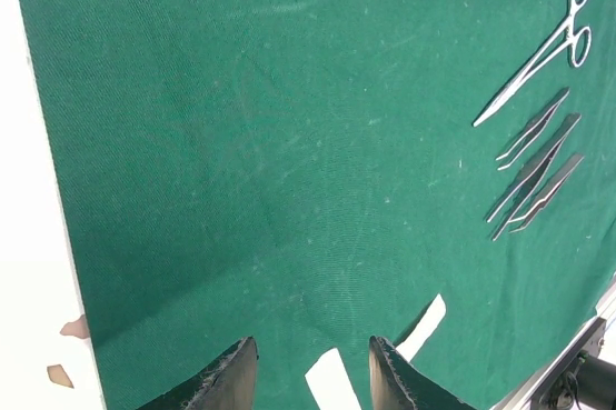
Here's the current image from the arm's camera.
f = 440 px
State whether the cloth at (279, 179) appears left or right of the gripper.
Left

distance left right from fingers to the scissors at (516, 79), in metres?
Right by 0.128 m

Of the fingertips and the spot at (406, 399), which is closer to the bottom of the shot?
The spot at (406, 399)

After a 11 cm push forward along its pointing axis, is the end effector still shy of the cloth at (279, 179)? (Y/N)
N

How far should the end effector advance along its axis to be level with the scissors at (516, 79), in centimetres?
Roughly 20.2 cm

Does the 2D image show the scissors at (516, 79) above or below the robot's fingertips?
Above

